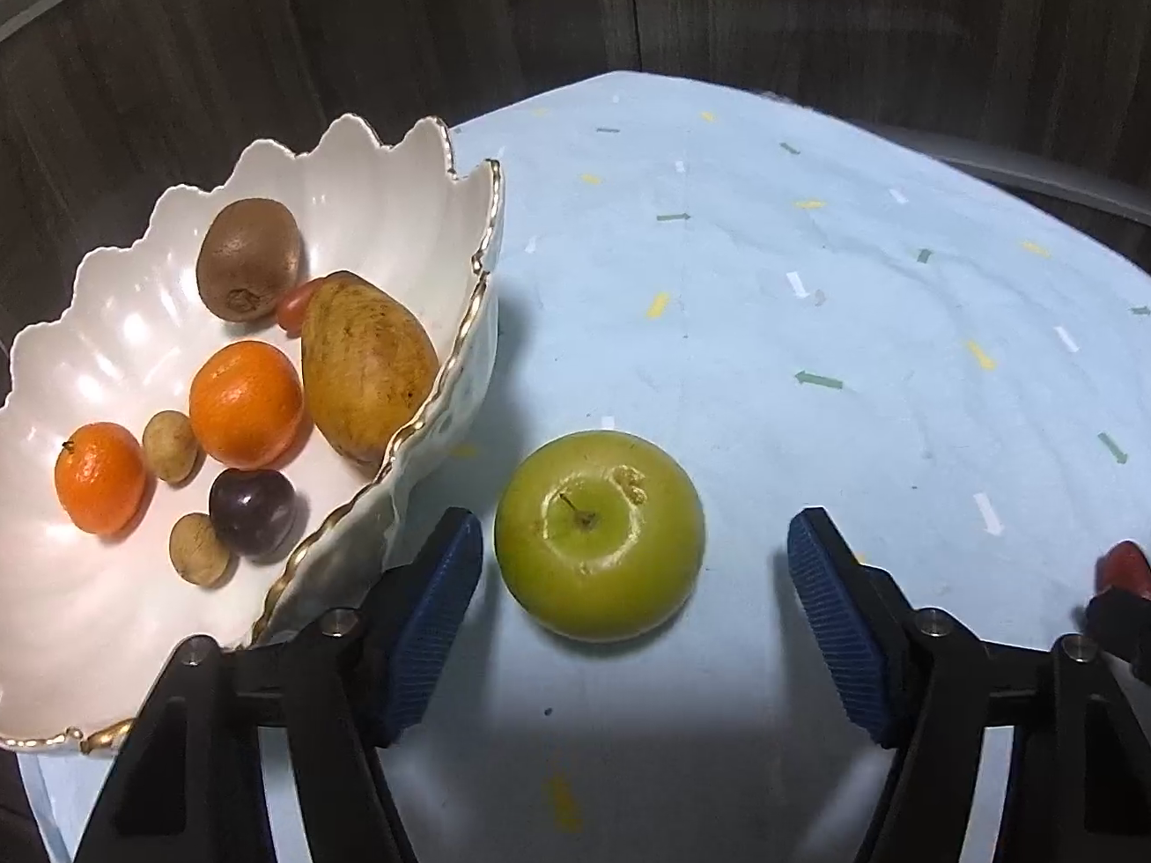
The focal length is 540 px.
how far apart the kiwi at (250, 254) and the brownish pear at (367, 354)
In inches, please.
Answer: 5
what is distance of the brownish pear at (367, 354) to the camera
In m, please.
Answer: 0.13
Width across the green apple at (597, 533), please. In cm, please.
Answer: 4
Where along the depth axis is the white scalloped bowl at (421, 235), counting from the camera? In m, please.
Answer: 0.19
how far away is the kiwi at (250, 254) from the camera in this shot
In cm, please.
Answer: 19
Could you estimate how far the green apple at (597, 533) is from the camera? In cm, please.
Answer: 10
